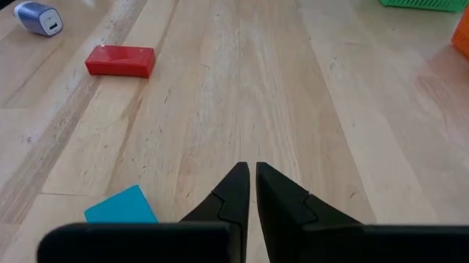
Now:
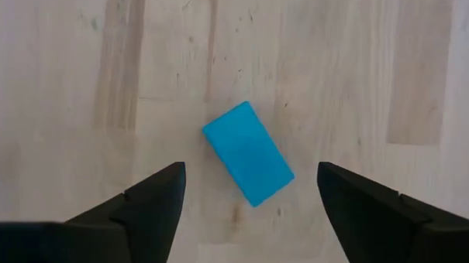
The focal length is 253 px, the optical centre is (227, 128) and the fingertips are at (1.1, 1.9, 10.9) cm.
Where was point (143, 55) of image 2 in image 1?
[59, 160]
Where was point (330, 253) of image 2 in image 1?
out of view
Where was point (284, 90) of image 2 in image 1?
[185, 182]
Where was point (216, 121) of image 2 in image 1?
[102, 203]
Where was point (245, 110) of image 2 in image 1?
[134, 192]
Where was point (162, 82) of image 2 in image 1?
[68, 179]
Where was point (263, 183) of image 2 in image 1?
out of view
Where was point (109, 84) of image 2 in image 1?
[17, 183]
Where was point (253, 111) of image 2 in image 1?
[141, 193]
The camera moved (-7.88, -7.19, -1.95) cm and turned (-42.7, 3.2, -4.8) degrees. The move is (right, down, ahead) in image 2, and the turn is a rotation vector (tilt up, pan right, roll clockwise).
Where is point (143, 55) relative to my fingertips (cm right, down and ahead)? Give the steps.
Same point in image 1: (59, 160)
Lens distortion: small
With the camera's turn undone = (59, 160) rotated by (42.7, -3.2, 4.8) degrees = (-2, -78)
Disparity in x = -2 - 143 = -145 px
Pixels from centre = -2 - 227 = -229 px
Depth = (focal length × move right - pixels from centre × move ahead) / disparity = (253 × (-7.88) - (-229) × (-1.95)) / (-145) = (-1993.64 - 446.55) / (-145) = -2440.19 / (-145) = 16.8 cm
Right of the camera = (x - centre x) × depth / focal length = (143 - 227) × 16.8 / 253 = -5.6 cm
Down from the camera = (y - centre y) × depth / focal length = (55 - 128) × 16.8 / 253 = -4.8 cm
Offset = (right, down, depth) - fingertips = (-5.6, -4.8, 16.8) - (1.1, 1.9, 10.9) = (-6.7, -6.7, 5.9) cm
Would closing now pinch that exact spot? no
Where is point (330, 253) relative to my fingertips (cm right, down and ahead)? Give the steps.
Same point in image 1: out of view, so can't triangulate
Estimated depth ≈ 18.9 cm
Right of the camera = (x - centre x) × depth / focal length = (330 - 227) × 18.9 / 253 = 7.7 cm
Down from the camera = (y - centre y) × depth / focal length = (253 - 128) × 18.9 / 253 = 9.3 cm
Offset = (right, down, depth) - fingertips = (7.7, 9.3, 18.9) - (1.1, 1.9, 10.9) = (6.6, 7.4, 8.0) cm
Would closing now pinch that exact spot? no
